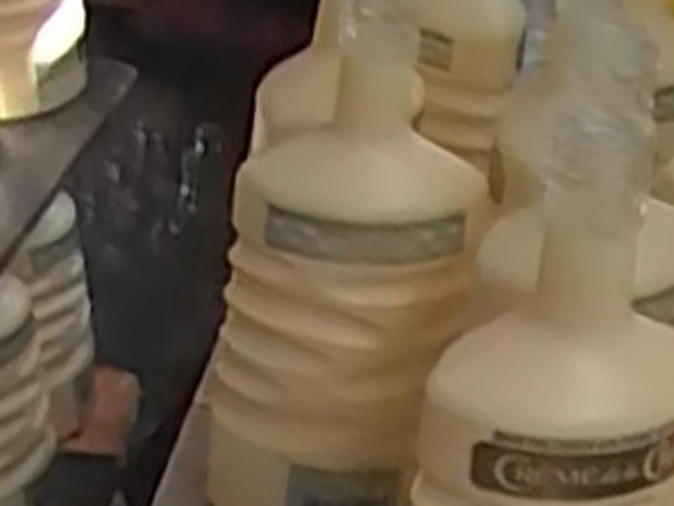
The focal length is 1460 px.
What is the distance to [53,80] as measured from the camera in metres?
0.900

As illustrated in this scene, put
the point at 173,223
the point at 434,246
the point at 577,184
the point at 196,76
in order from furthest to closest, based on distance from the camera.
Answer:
the point at 196,76 → the point at 173,223 → the point at 434,246 → the point at 577,184

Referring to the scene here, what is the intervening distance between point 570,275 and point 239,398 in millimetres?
195

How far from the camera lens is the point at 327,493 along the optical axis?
0.615m

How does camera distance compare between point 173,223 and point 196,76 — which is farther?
point 196,76

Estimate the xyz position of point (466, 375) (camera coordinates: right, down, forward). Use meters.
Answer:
(0.040, 0.037, 0.446)

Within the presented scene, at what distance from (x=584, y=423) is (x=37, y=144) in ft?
1.737

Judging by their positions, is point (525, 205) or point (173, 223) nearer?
point (525, 205)

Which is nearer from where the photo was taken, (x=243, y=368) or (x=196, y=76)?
(x=243, y=368)

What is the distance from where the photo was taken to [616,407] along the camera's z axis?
0.444 meters

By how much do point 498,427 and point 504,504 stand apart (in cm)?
2.8

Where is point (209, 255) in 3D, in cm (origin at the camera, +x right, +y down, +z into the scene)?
(-13.1, 0.2, 153.0)

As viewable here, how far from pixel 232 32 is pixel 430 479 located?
1320mm

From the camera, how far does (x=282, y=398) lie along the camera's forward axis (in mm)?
597

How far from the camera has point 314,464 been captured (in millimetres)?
609

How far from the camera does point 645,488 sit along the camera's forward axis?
18.34 inches

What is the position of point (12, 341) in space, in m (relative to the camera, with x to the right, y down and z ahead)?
(-0.198, 0.054, 0.910)

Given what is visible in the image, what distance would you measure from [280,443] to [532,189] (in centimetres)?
14.9

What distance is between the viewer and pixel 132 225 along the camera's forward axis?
153.9 cm

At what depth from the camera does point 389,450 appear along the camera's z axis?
0.609m

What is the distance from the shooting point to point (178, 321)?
1.476 meters

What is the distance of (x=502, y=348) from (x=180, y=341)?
41.29 inches

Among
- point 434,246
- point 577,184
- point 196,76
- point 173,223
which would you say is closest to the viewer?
point 577,184
